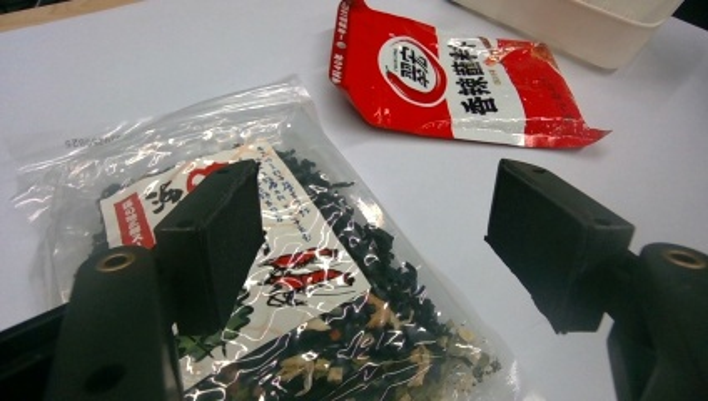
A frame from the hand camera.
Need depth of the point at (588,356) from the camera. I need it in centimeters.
18.8
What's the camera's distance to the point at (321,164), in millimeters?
230
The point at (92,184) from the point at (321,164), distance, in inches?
5.2
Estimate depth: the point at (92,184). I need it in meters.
0.204
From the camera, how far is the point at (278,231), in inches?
7.4
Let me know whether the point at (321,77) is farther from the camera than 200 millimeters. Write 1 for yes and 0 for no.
1
